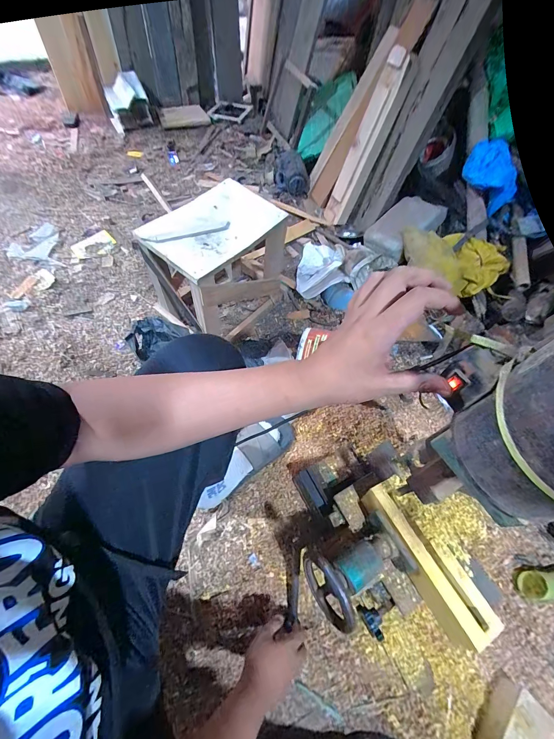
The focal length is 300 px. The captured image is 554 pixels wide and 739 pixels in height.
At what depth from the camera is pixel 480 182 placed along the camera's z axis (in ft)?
3.220

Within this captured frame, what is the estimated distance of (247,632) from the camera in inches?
24.30

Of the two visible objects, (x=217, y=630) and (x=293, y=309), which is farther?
(x=293, y=309)

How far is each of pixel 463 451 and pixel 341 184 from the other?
146.2cm

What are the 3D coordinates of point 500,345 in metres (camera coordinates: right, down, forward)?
(0.194, -0.020, 0.258)

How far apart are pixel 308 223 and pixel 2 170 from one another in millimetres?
1383

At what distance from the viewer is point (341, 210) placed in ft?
4.755

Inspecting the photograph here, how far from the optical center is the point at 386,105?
1.167m

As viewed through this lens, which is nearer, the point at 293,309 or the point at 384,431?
the point at 384,431

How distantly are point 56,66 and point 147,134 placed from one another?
49.6cm

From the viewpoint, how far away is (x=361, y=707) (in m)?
0.588

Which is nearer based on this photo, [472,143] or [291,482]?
[291,482]

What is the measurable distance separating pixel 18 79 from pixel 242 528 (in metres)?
2.572

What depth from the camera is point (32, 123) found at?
1609 mm

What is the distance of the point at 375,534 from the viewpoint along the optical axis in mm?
533

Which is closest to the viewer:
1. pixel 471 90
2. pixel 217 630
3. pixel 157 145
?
pixel 217 630

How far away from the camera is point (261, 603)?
646 mm

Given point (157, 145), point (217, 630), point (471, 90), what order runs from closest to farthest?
point (217, 630) < point (471, 90) < point (157, 145)

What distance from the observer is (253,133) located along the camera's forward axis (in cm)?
226.9

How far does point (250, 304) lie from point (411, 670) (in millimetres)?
1037

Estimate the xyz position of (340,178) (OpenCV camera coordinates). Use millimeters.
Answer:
(293, -886, 1379)

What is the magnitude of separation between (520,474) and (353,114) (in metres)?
1.670

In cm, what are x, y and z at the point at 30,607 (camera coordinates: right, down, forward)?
(-15.6, 15.1, 18.9)
